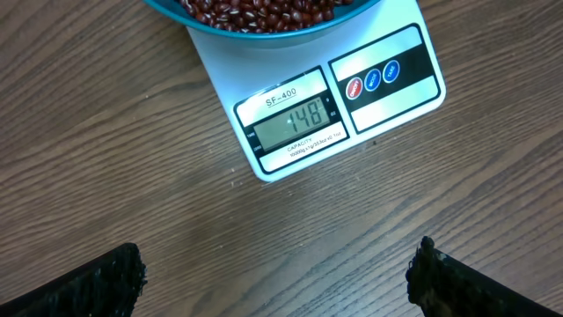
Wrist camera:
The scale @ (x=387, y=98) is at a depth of 20.6 cm.
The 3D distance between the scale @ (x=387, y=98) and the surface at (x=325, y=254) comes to 12.8 cm.
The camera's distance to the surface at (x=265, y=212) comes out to 22.6 cm.
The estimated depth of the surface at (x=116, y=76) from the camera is 22.0 cm.
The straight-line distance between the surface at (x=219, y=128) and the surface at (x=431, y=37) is 17.9 cm.
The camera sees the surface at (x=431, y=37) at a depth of 21.9 cm.
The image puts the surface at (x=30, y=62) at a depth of 22.0 cm.
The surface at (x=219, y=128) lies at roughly 22.3 cm from the camera.
